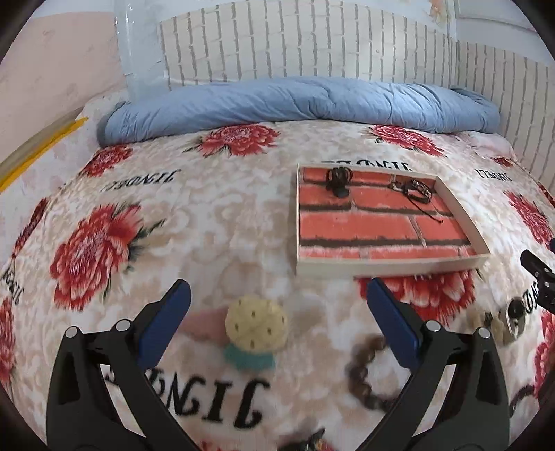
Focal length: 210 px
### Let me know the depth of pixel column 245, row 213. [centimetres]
roughly 34.9 centimetres

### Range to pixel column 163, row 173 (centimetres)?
roughly 48.5 centimetres

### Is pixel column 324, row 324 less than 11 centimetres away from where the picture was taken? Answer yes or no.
no

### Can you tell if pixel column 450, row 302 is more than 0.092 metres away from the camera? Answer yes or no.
yes

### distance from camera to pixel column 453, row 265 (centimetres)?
roughly 22.5 centimetres

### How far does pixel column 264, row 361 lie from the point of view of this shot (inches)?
roughly 6.8 inches

